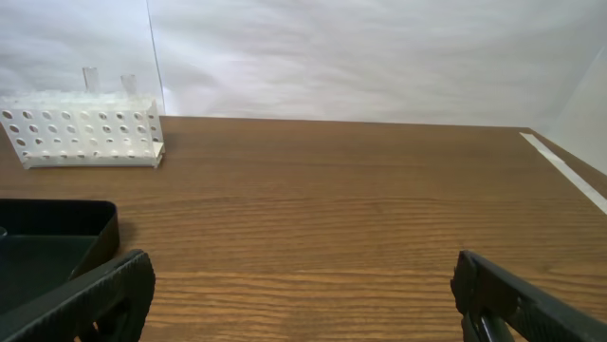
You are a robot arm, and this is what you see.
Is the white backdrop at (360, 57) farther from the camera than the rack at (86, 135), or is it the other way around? the white backdrop
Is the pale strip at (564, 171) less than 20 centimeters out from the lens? no
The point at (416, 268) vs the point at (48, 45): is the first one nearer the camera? yes
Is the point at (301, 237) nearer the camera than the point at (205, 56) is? yes
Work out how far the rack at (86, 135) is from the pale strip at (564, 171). ~74.6 centimeters
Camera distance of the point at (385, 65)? The camera is 57.9 centimeters from the point at (385, 65).
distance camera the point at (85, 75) 54.8 centimeters or so.
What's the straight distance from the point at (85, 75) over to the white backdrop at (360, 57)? Around 49.7 centimeters.
